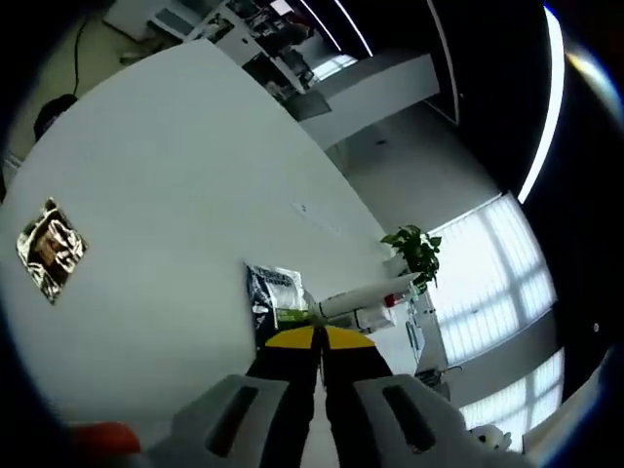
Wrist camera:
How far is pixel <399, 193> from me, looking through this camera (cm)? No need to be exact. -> ~271cm
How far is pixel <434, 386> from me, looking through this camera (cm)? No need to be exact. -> ~132cm
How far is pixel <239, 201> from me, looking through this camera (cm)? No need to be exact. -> ~29cm
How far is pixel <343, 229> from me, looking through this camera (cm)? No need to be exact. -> ~70cm
